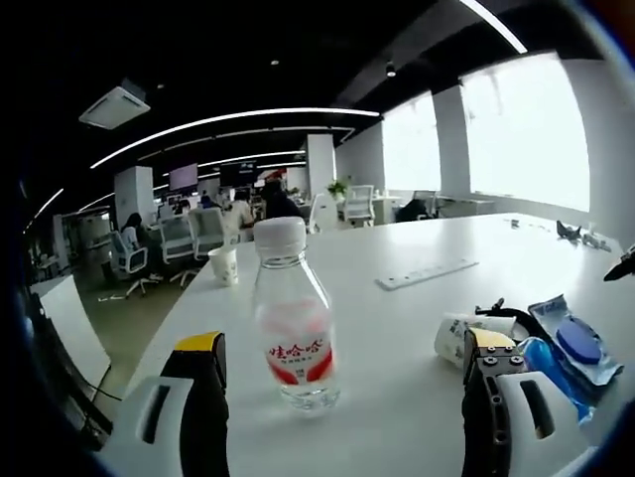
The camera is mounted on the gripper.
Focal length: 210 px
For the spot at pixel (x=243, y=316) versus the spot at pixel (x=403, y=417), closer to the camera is the spot at pixel (x=403, y=417).
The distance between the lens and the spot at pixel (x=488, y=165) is 2031 mm.
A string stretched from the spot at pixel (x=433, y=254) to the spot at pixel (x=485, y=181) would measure 2421 mm.
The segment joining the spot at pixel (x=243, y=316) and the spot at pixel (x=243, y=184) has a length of 3003 mm.
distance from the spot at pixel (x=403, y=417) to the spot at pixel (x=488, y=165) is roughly 2896 mm
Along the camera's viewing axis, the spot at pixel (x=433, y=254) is 560 mm out.
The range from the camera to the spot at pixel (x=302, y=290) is 121 mm.
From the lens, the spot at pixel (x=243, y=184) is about 2843 mm away.
